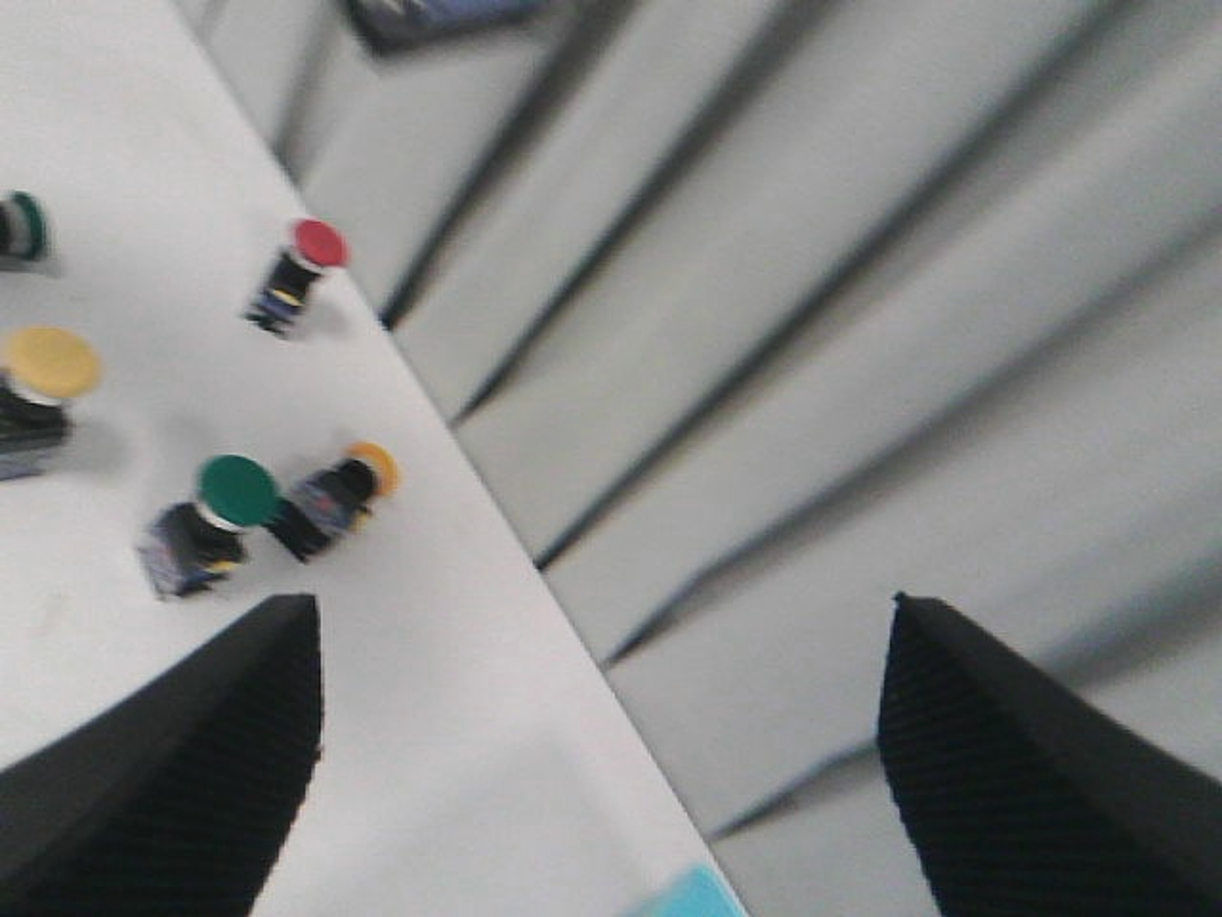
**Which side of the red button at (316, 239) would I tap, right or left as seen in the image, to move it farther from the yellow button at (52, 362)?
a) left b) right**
a

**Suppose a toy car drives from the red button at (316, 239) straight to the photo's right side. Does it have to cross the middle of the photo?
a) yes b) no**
a

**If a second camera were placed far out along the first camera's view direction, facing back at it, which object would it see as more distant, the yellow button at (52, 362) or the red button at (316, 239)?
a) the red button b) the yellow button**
b

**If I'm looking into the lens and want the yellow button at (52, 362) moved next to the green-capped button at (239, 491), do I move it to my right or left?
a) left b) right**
a

